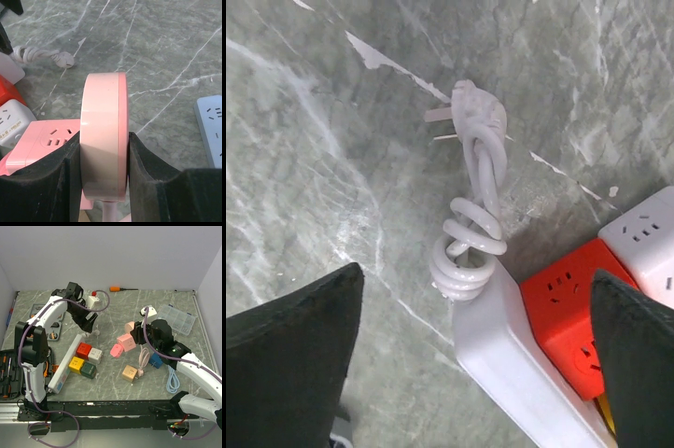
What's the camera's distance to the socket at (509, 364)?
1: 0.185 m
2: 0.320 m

1

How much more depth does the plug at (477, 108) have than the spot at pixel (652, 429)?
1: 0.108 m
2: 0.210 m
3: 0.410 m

1

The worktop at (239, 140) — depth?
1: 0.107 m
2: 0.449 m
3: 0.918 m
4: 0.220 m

4

